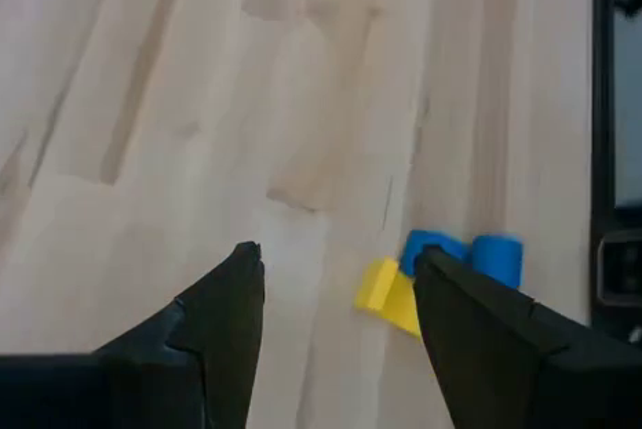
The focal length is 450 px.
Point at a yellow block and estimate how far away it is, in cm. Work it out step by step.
Location: (386, 297)
Endpoints: (385, 319), (406, 277)
Apparent size = √((406 − 385)² + (319 − 277)²) = 47 px
Real size ≈ 2.7 cm
Distance = focal length × real size ÷ apparent size = 450 × 2.7 ÷ 47 = 25.9 cm
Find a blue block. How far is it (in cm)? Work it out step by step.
Location: (496, 250)
Endpoints: (472, 259), (521, 262)
Apparent size = √((521 − 472)² + (262 − 259)²) = 49 px
Real size ≈ 2.9 cm
Distance = focal length × real size ÷ apparent size = 450 × 2.9 ÷ 49 = 26.6 cm
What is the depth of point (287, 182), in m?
0.281
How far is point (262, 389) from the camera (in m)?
0.250
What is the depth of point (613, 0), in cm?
37.2
